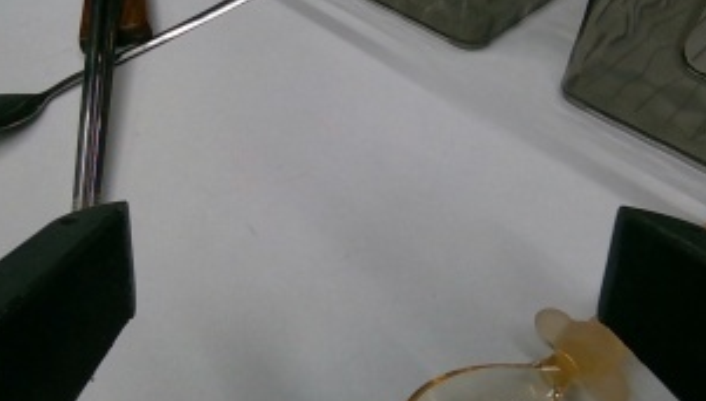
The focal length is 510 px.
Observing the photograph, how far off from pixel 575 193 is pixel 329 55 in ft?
0.390

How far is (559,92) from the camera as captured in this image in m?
0.209

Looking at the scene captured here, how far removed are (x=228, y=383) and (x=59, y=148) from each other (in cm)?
12.5

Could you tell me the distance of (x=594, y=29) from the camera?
0.599 feet

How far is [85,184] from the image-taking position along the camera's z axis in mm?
180

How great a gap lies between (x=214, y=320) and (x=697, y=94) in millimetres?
168

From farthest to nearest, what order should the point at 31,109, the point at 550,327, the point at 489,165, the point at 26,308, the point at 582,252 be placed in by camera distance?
the point at 31,109
the point at 489,165
the point at 582,252
the point at 550,327
the point at 26,308

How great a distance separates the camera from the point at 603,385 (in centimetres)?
13.0

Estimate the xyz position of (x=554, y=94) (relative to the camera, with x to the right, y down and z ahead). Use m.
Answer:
(0.080, -0.042, 0.209)

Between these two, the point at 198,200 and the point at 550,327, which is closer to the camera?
the point at 550,327

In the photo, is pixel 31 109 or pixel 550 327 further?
pixel 31 109

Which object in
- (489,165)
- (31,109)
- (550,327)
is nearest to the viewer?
(550,327)

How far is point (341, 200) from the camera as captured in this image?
177 millimetres

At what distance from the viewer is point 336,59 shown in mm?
227

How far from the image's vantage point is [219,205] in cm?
17.7

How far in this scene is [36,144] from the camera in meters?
0.199

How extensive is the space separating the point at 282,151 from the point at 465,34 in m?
0.098

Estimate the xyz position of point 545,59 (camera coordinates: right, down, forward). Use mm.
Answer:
(82, -61, 223)

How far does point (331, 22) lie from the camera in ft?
0.810

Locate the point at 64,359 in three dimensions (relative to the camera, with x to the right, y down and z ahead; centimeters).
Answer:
(-3.8, 2.1, 6.5)

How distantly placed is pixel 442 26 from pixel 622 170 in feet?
0.320

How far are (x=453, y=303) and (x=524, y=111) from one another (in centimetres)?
9.0
